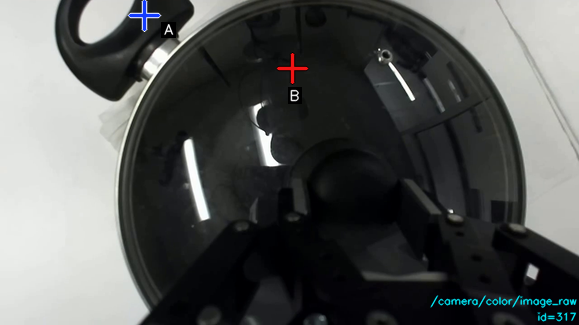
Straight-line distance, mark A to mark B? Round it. 9 centimeters
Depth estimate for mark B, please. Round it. 20 centimeters
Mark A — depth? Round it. 19 centimeters
